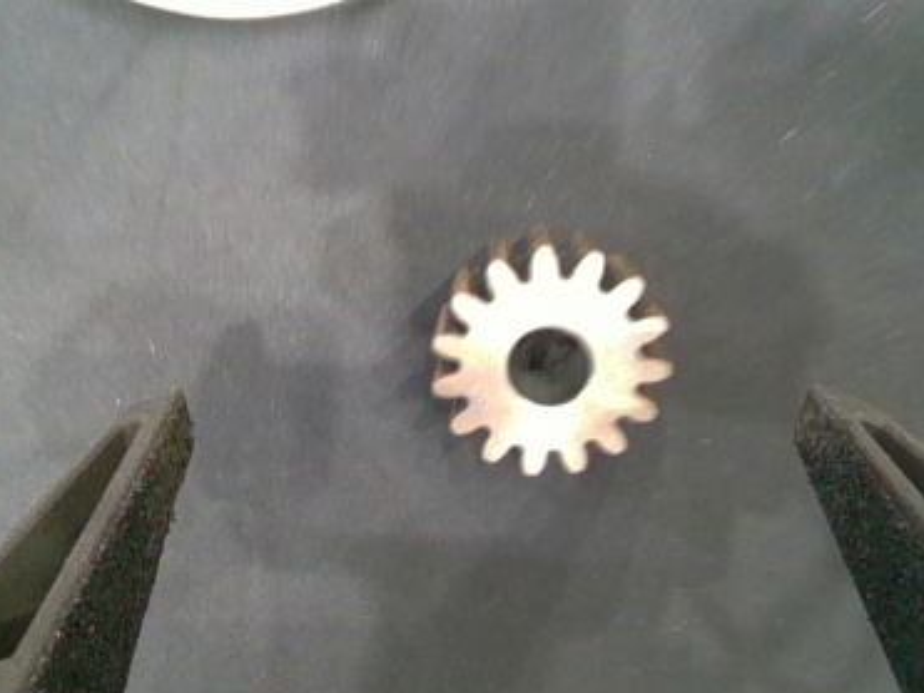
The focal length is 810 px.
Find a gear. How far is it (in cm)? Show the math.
Pixel: (549, 320)
Edge pixels: (439, 321), (639, 388)
Apparent size = sqrt((639 - 439)^2 + (388 - 321)^2) = 211 px
Physical size: about 3.8 cm
Depth = focal length * physical size / apparent size = 810 * 3.8 / 211 = 14.6 cm
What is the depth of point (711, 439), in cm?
17.0
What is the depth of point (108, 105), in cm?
15.4
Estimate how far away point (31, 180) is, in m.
0.160
